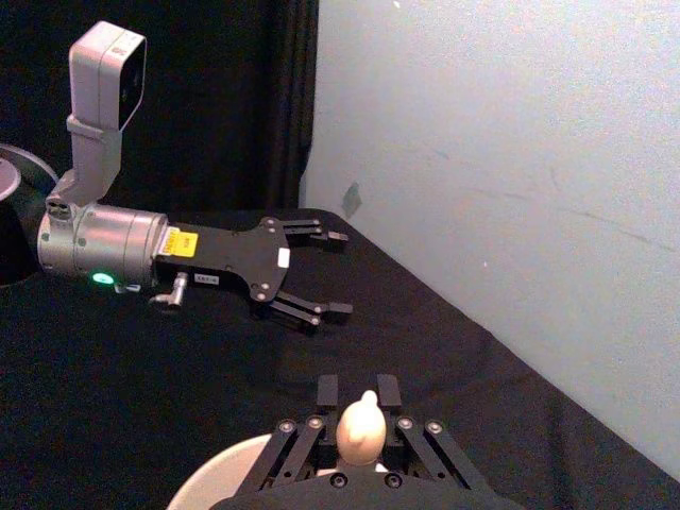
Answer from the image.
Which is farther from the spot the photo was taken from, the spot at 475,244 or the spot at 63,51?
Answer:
the spot at 63,51
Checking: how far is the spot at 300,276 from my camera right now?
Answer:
approximately 59.0 cm
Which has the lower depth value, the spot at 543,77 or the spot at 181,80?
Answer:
the spot at 543,77
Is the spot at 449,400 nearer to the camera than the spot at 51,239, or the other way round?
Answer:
the spot at 51,239
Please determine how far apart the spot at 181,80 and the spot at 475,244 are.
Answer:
approximately 63.3 cm
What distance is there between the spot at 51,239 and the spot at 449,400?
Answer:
approximately 35.8 cm
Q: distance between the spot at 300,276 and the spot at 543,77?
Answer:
approximately 37.7 cm
